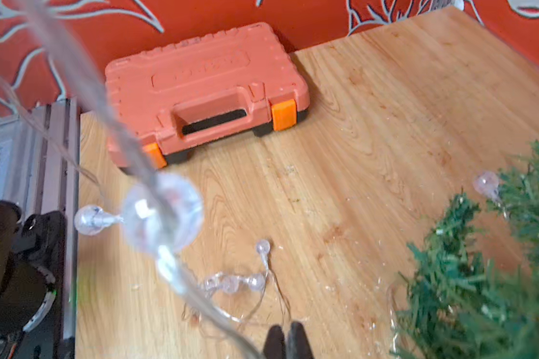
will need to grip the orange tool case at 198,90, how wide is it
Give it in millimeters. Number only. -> 247
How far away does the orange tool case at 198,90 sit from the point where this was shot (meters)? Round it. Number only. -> 0.45
